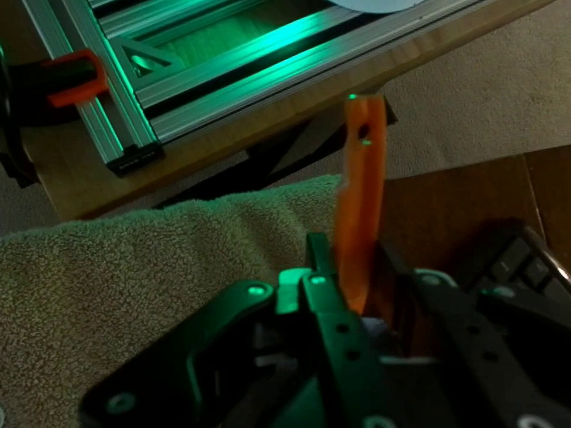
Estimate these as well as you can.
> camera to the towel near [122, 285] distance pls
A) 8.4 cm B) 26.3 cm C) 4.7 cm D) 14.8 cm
B
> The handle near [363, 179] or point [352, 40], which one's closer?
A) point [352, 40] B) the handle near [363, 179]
B
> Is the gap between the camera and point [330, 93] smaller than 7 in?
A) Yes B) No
B
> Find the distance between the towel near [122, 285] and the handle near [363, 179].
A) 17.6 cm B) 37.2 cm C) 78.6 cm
A
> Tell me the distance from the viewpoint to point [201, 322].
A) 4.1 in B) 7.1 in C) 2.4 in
A
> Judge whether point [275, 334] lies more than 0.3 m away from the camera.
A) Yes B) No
B
